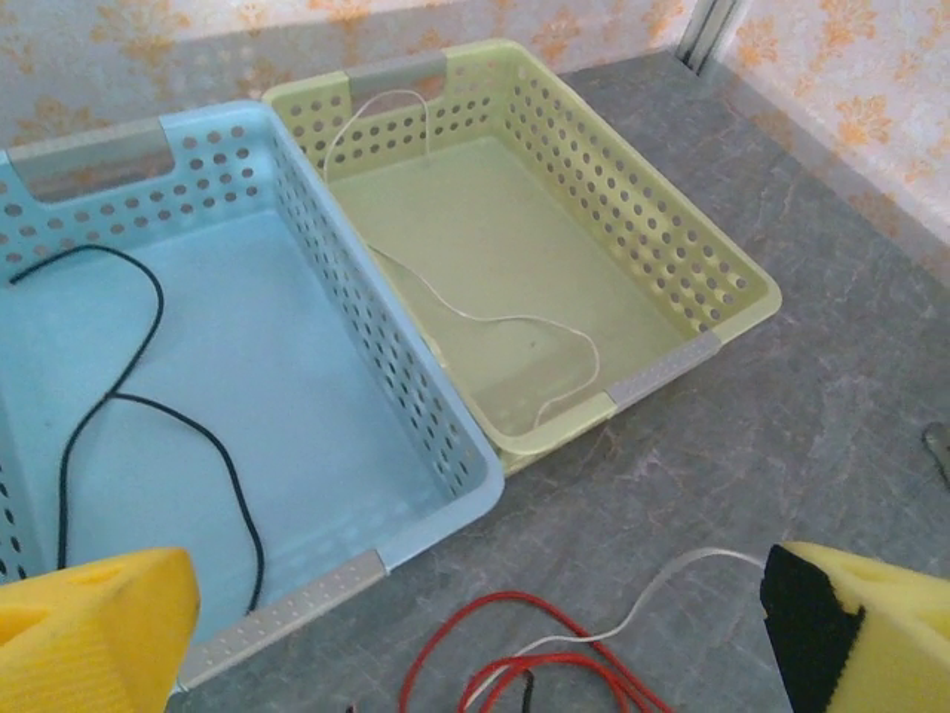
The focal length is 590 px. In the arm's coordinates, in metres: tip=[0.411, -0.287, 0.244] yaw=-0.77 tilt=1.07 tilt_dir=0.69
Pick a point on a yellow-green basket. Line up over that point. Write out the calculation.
Yellow-green basket: pixel (529, 211)
Going straight down, the gripper lands at: (393, 695)
Offset right in the picture ≈ 0.083 m
Offset up in the picture ≈ 0.337 m
Picture right, in the arm's axes = (cos(yaw), sin(yaw)) = (cos(-0.77), sin(-0.77)) = (0.718, -0.696)
Picture up, in the arm's axes = (-sin(yaw), cos(yaw)) = (0.696, 0.718)
Move = offset right · picture right + offset up · picture up = 0.083 · (0.718, -0.696) + 0.337 · (0.696, 0.718) = (0.294, 0.184) m
Goal = tip + move = (0.411, -0.287) + (0.294, 0.184) = (0.705, -0.103) m
Length of the move = √(0.294² + 0.184²) = 0.347 m
Lined up before moving (within 0.02 m)? 0.347 ≥ 0.02, so no
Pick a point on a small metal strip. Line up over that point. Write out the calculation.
Small metal strip: pixel (698, 349)
Going straight down, the gripper lands at: (393, 695)
Offset right in the picture ≈ 0.145 m
Offset up in the picture ≈ 0.155 m
Picture right, in the arm's axes = (cos(yaw), sin(yaw)) = (cos(-0.77), sin(-0.77)) = (0.718, -0.696)
Picture up, in the arm's axes = (-sin(yaw), cos(yaw)) = (0.696, 0.718)
Move = offset right · picture right + offset up · picture up = 0.145 · (0.718, -0.696) + 0.155 · (0.696, 0.718) = (0.212, 0.010) m
Goal = tip + move = (0.411, -0.287) + (0.212, 0.010) = (0.623, -0.277) m
Length of the move = √(0.212² + 0.010²) = 0.212 m
Lined up before moving (within 0.02 m)? 0.212 ≥ 0.02, so no
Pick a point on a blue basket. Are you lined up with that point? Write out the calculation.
Blue basket: pixel (285, 348)
Going straight down, the gripper lands at: (393, 695)
Offset right in the picture ≈ -0.082 m
Offset up in the picture ≈ 0.188 m
Picture right, in the arm's axes = (cos(yaw), sin(yaw)) = (cos(-0.77), sin(-0.77)) = (0.718, -0.696)
Picture up, in the arm's axes = (-sin(yaw), cos(yaw)) = (0.696, 0.718)
Move = offset right · picture right + offset up · picture up = -0.082 · (0.718, -0.696) + 0.188 · (0.696, 0.718) = (0.072, 0.192) m
Goal = tip + move = (0.411, -0.287) + (0.072, 0.192) = (0.483, -0.095) m
Length of the move = √(0.072² + 0.192²) = 0.205 m
Lined up (within 0.02 m)? 0.205 ≥ 0.02, so no
